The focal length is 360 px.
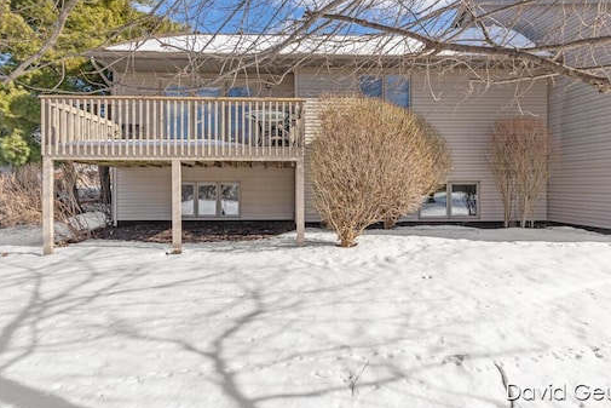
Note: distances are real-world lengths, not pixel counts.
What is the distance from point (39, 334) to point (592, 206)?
1174 centimetres

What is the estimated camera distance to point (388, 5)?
3656mm

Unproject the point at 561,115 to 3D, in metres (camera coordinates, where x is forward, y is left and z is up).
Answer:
(10.52, -7.22, 2.52)

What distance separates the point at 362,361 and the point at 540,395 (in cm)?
122

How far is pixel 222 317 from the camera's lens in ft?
12.5

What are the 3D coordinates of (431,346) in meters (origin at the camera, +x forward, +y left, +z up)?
(3.26, -1.09, -1.24)

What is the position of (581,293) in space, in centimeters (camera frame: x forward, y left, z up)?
(464, -334, -108)

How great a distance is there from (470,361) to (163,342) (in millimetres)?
2640

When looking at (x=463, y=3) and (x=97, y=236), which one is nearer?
(x=463, y=3)

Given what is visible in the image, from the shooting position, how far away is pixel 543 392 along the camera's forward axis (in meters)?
2.71

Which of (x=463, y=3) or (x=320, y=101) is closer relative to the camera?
(x=463, y=3)

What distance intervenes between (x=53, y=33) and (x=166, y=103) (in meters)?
5.51

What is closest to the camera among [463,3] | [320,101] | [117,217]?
[463,3]

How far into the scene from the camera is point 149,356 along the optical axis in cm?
301

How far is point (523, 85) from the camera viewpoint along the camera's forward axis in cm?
1078

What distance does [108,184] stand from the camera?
486 inches

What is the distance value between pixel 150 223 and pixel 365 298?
25.2 feet

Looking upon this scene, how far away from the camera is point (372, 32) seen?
403cm

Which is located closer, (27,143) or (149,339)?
(149,339)

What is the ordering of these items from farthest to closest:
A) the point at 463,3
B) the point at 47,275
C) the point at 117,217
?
the point at 117,217 → the point at 47,275 → the point at 463,3

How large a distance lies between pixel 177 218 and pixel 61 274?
2166 millimetres

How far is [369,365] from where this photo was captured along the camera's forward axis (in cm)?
295

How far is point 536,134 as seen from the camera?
9796 mm
